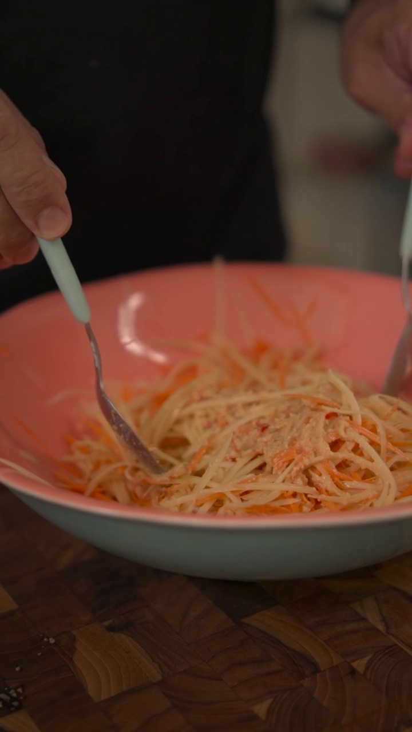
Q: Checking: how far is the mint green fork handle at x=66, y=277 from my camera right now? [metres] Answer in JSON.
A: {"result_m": 0.641}
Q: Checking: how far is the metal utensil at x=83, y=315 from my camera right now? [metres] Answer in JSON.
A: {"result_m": 0.652}
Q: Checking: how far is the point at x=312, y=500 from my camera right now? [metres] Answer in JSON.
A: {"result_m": 0.619}
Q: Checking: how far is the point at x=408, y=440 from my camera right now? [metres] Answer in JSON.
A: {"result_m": 0.667}
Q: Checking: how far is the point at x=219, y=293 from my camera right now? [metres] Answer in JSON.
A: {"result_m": 0.840}
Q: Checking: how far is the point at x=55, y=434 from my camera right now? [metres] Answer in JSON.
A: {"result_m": 0.729}
